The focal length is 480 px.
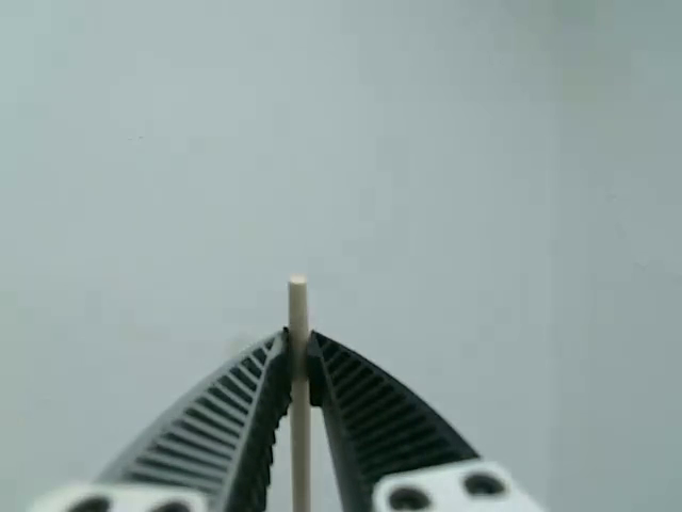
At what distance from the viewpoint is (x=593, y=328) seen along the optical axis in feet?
1.607

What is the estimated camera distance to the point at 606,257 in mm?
500

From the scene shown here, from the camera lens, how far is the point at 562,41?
0.528 metres

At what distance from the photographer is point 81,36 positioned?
0.387 m

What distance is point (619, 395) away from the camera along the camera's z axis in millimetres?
482

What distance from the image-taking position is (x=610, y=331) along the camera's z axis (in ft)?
1.605
